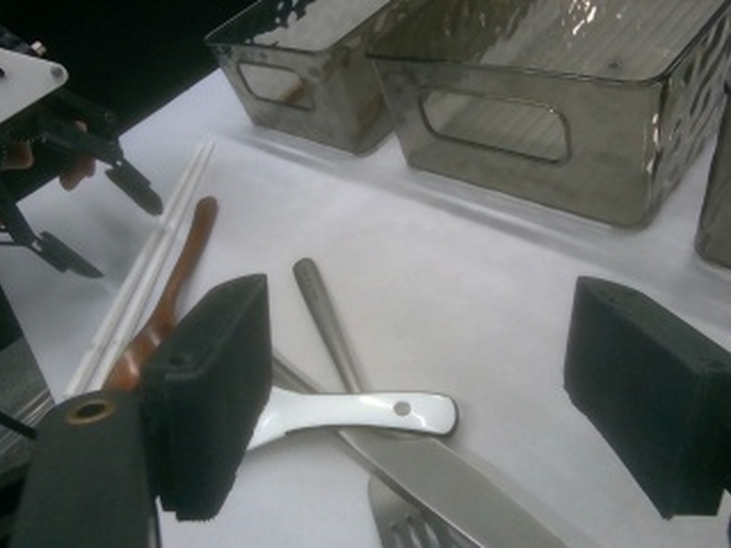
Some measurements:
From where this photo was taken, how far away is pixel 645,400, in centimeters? 7.7 centimeters.
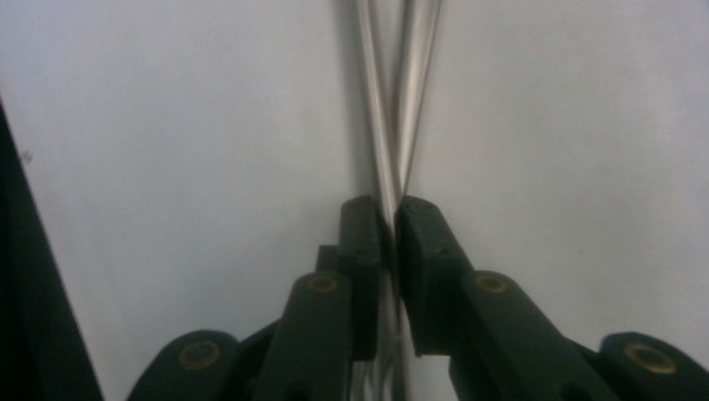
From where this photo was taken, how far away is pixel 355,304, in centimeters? 7.2 centimeters.
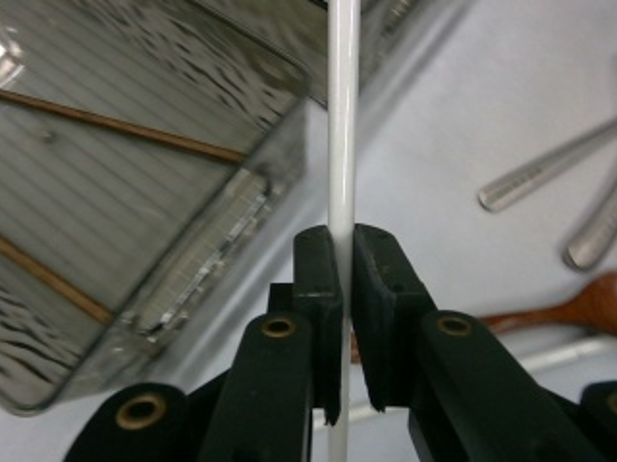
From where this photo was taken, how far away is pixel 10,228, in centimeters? 22.3 centimeters.
